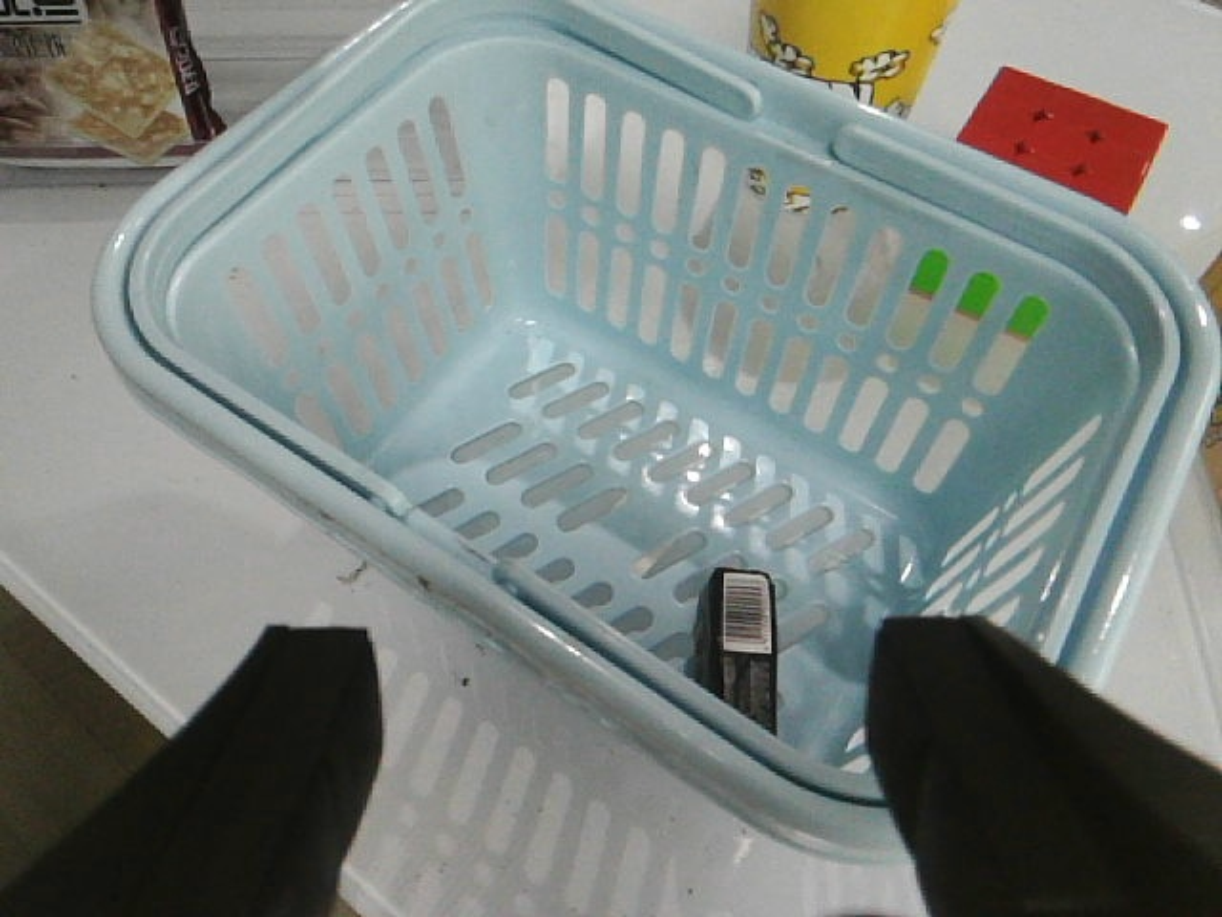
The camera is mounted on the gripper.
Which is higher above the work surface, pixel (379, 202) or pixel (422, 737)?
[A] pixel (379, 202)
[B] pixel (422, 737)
A
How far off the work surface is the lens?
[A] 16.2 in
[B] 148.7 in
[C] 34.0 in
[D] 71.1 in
A
